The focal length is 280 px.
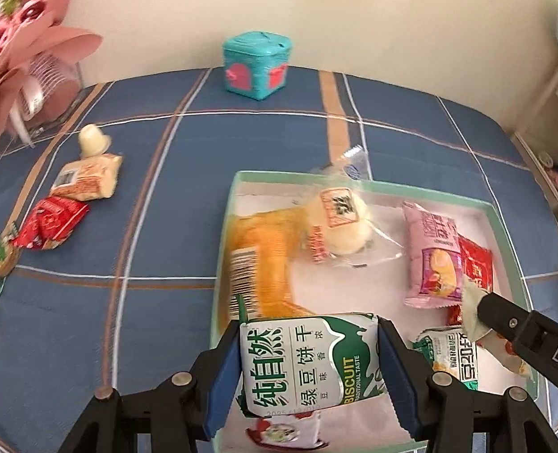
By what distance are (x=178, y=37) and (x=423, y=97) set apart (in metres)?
0.457

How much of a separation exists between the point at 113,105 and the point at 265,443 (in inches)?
19.24

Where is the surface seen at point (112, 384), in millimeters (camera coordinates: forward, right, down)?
(163, -139, 120)

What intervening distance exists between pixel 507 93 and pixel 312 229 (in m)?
0.595

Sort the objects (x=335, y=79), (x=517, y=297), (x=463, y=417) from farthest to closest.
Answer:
(x=335, y=79)
(x=517, y=297)
(x=463, y=417)

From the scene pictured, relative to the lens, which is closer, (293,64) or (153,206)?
(153,206)

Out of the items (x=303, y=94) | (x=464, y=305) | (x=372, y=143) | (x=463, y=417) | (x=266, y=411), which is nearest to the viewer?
(x=463, y=417)

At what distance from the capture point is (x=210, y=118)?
0.332 meters

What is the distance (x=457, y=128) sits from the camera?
0.391m

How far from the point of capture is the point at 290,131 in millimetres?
323

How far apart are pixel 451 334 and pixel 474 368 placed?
38 millimetres

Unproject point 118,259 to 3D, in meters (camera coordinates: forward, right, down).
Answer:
(0.224, -0.150, 0.027)

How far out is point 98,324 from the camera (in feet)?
0.623

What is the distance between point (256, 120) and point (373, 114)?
170 mm

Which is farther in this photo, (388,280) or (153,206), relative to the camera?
(153,206)

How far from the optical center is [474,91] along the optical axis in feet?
1.386

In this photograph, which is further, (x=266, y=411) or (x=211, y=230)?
(x=211, y=230)

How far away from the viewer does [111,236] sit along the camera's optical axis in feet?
0.775

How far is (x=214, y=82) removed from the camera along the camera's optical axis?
1.290 feet

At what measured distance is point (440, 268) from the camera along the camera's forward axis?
0.193 meters

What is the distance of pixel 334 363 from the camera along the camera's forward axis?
0.094 m

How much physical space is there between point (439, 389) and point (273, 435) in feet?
0.414

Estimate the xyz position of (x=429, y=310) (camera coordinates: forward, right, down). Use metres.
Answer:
(0.210, 0.133, 0.073)
